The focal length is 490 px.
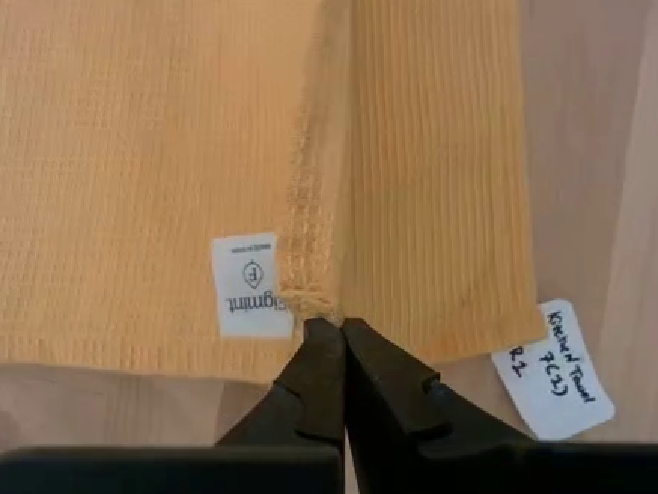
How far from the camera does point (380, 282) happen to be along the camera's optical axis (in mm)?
198

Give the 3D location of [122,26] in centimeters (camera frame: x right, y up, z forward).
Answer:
(-9.0, 9.6, 20.7)

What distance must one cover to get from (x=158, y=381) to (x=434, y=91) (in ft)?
0.547

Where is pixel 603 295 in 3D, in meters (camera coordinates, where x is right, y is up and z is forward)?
(0.110, -0.020, 0.204)

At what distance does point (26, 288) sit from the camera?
0.629ft

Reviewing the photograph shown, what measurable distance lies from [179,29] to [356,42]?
7.6 centimetres

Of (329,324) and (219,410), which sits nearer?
(329,324)

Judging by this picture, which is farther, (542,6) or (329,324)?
(542,6)

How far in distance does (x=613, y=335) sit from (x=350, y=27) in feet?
0.541

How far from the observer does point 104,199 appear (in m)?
0.198

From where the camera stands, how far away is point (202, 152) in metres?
0.202

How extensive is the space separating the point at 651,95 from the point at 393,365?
0.662ft

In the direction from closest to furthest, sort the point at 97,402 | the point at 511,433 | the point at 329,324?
the point at 511,433
the point at 329,324
the point at 97,402

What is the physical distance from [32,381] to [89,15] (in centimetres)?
15.9

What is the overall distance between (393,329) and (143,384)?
0.341 ft

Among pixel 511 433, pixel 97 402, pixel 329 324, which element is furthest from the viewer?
pixel 97 402

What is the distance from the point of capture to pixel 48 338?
0.189 meters

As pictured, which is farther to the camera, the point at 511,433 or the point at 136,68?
the point at 136,68

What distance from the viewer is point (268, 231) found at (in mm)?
197

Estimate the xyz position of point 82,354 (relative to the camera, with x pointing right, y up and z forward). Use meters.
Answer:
(-0.101, -0.044, 0.189)

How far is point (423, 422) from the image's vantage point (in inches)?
2.44

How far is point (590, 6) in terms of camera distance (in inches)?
8.66

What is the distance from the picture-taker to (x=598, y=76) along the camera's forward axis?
0.216 meters
